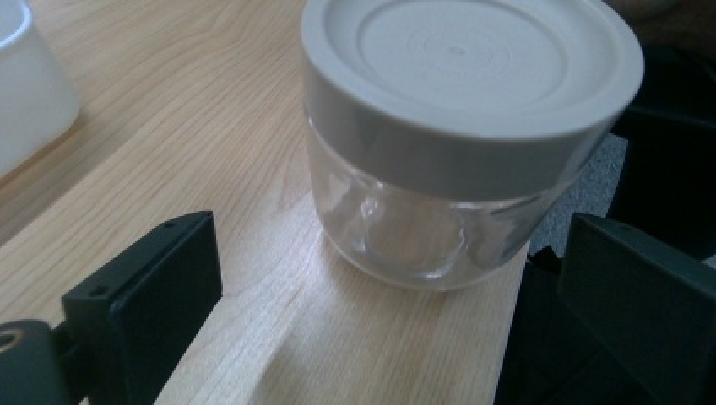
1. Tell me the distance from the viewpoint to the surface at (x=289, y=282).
141 mm.
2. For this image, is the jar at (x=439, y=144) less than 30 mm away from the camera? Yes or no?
No.
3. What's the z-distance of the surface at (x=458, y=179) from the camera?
75 mm.
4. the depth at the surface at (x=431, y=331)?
131 mm.
